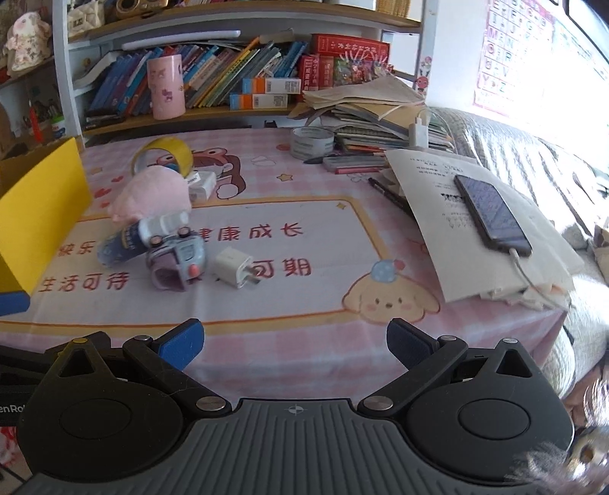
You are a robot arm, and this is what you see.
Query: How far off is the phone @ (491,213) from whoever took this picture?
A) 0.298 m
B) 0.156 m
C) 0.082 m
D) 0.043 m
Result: A
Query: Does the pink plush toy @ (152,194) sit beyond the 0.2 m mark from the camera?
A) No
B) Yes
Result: B
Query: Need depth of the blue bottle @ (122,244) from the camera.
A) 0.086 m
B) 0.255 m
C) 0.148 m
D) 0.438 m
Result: B
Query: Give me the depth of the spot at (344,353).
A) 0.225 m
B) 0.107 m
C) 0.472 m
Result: A
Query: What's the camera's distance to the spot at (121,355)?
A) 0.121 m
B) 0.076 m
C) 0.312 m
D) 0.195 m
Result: B
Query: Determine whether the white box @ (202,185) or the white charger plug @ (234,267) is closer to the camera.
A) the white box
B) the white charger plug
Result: B
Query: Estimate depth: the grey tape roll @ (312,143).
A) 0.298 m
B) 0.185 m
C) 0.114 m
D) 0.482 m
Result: D
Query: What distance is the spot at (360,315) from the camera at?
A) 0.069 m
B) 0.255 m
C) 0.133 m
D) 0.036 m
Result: B
